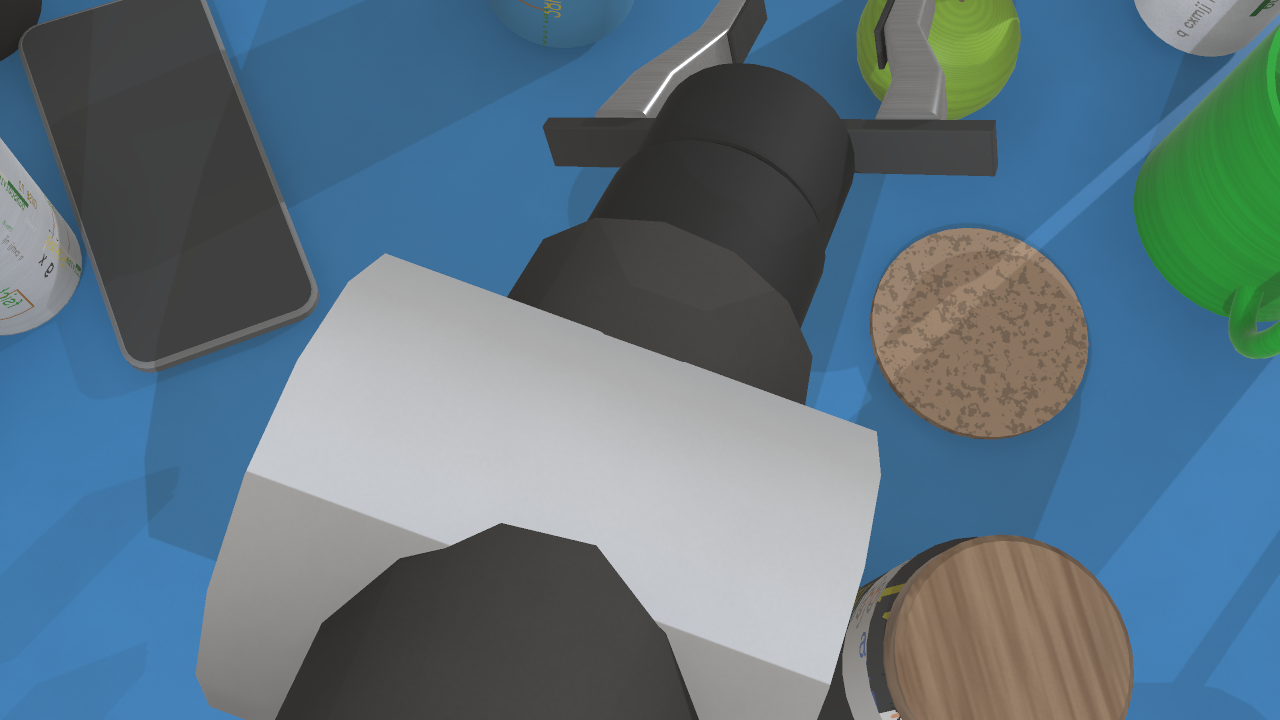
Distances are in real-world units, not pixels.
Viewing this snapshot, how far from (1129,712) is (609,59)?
1.062 ft

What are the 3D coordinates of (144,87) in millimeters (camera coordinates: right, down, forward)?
(-193, -106, 511)

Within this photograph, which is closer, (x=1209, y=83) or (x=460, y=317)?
(x=460, y=317)

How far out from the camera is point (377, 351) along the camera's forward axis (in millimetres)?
242

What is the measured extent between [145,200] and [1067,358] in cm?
36.1

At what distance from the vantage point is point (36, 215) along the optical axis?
44.3 centimetres

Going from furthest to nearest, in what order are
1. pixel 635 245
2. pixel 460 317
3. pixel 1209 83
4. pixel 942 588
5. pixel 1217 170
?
pixel 1209 83, pixel 1217 170, pixel 942 588, pixel 635 245, pixel 460 317

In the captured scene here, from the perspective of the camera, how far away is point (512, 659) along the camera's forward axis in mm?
207

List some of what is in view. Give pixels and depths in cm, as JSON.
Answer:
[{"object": "coaster", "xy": [978, 333], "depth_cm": 51.7}]

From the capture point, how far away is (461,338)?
0.815ft

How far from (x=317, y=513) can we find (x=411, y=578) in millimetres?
21

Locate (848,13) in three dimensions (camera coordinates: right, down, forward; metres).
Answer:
(0.089, -0.148, 0.562)

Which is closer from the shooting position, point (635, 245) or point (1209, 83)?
point (635, 245)

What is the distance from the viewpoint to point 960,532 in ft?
1.626

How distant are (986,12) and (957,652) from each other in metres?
0.269

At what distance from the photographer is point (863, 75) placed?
53.0 cm

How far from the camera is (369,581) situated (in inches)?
9.05

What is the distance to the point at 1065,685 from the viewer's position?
0.334 meters
